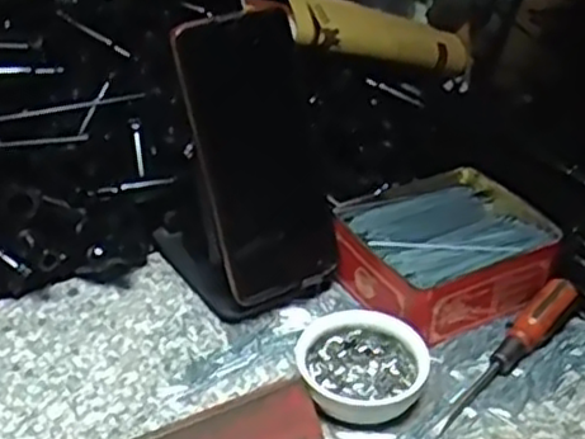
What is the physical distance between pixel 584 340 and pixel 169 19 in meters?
0.400

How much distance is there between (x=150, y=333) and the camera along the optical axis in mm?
514

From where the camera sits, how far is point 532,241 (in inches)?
21.08

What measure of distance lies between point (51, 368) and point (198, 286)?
11.0cm

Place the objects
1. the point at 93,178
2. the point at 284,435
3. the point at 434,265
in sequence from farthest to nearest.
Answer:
the point at 93,178 > the point at 434,265 > the point at 284,435

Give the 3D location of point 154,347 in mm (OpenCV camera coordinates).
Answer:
(-84, 77, 504)

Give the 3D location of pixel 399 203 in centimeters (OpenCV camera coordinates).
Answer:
(7.2, -1.1, 57.3)

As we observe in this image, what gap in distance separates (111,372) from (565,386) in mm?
265

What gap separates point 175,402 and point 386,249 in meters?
0.163

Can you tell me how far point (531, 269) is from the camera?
524 millimetres

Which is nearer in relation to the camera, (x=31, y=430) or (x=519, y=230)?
(x=31, y=430)

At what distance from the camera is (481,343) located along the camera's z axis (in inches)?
20.20

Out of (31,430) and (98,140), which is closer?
(31,430)

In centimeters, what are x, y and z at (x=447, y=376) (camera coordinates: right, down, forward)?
(9.1, 9.2, 48.9)

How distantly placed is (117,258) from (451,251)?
210mm

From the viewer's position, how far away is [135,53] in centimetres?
63.5

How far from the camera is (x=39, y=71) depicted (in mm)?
582

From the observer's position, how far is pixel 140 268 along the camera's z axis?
0.567 m

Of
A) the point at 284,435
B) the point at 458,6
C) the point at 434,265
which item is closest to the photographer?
the point at 284,435

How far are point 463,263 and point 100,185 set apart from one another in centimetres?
24.8

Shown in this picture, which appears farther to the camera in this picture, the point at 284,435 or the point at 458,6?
the point at 458,6

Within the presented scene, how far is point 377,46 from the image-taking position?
2.457 feet

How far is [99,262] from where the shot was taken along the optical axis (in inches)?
21.23
